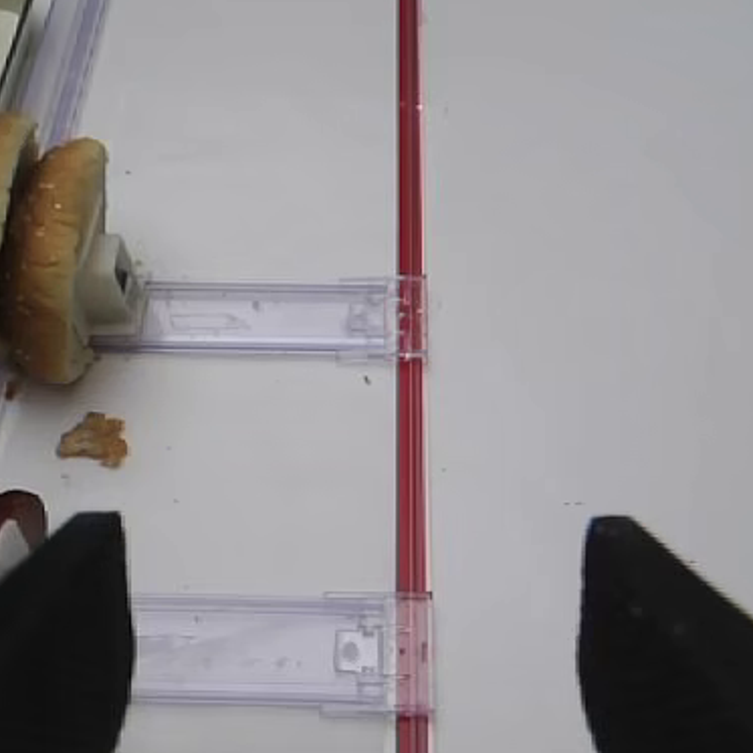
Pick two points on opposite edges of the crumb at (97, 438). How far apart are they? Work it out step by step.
True span ≈ 2.4 cm
Edges: (64, 432), (126, 444)
Apparent span = sqrt((126 - 64)^2 + (444 - 432)^2) = 63 px
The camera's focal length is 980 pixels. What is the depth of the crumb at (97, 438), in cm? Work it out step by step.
Distance = focal length * true span / apparent span = 980 * 2.4 / 63 = 37.3 cm
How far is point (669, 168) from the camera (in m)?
0.447
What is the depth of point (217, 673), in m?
0.322
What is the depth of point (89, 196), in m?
0.350
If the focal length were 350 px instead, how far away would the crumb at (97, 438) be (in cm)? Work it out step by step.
Distance = focal length * true span / apparent span = 350 * 2.4 / 63 = 13.3 cm
